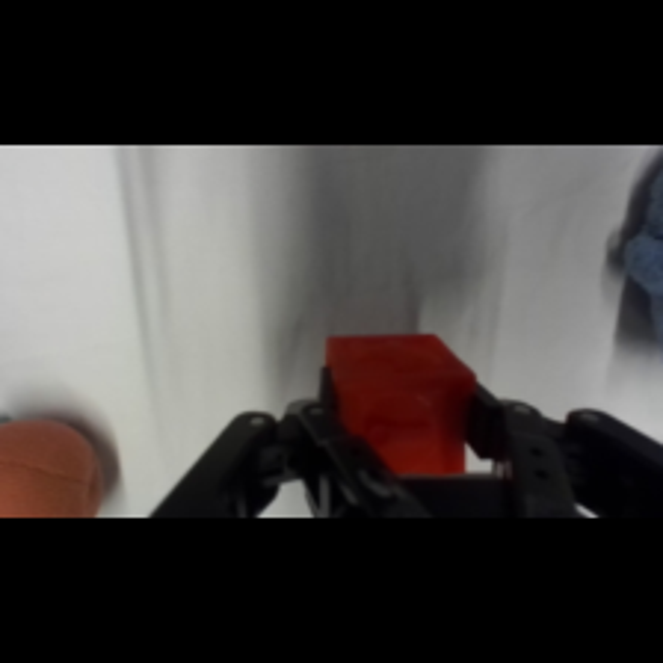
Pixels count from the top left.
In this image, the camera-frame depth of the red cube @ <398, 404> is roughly 133 millimeters.
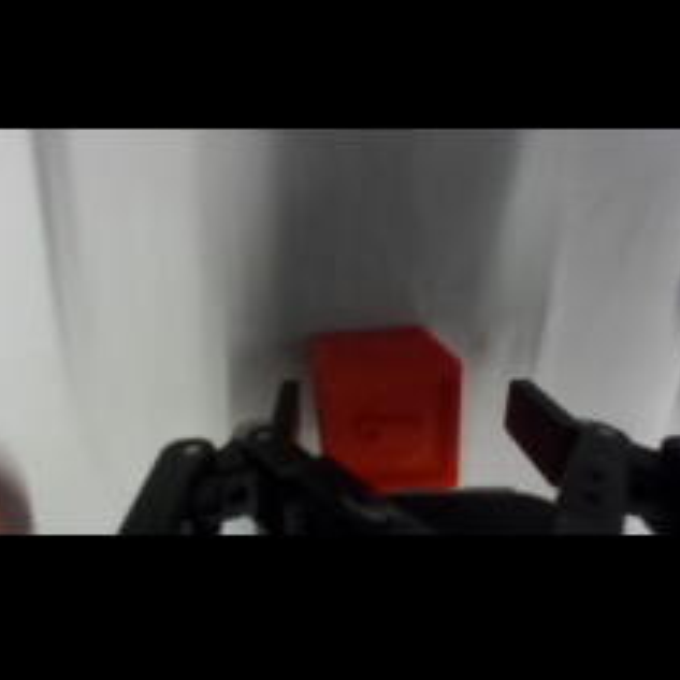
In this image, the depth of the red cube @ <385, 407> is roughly 151 millimeters.
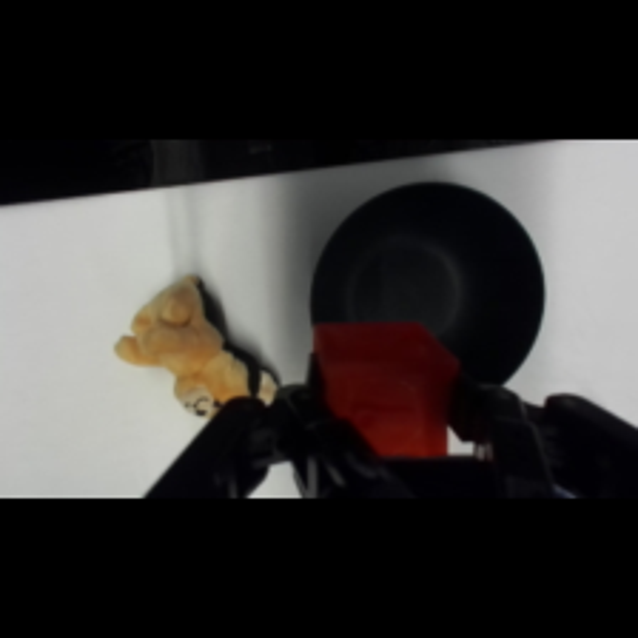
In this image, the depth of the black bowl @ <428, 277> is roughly 314 millimeters.
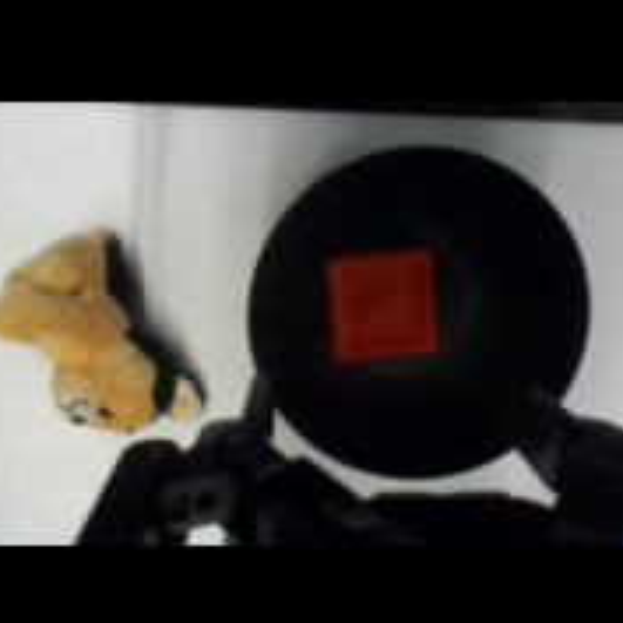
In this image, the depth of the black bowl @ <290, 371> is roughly 250 millimeters.
